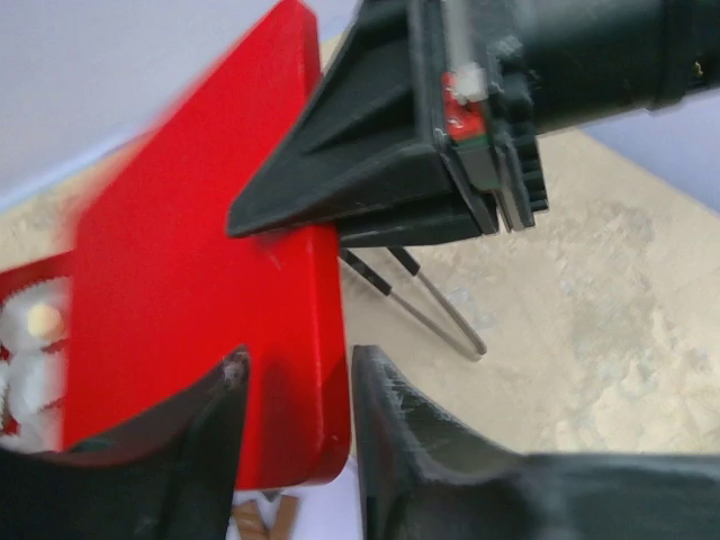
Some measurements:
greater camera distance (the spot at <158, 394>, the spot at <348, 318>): The spot at <348, 318>
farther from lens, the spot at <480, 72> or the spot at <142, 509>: The spot at <480, 72>
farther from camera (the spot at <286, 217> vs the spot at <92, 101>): The spot at <92, 101>
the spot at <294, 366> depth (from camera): 14.2 cm
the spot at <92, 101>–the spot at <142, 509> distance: 59.8 cm
